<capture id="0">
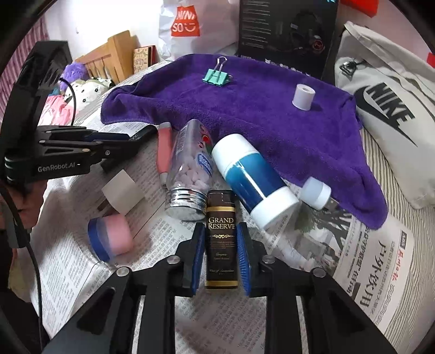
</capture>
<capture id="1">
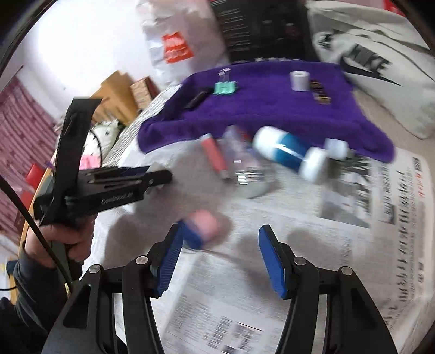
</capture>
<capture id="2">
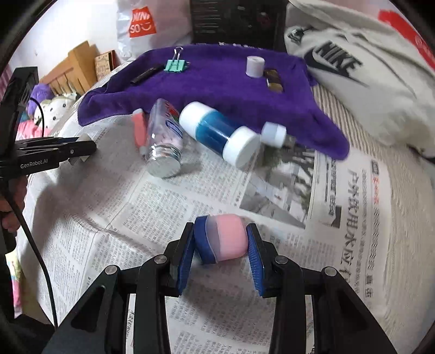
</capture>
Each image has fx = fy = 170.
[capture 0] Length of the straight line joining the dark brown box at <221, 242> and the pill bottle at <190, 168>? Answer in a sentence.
My estimate is 5.6 cm.
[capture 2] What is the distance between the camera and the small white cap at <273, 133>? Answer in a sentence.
I'd estimate 14.9 cm.
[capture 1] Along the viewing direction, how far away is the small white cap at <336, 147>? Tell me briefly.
Maybe 14.6 cm.
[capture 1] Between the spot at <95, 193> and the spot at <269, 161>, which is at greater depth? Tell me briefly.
The spot at <269, 161>, by depth.
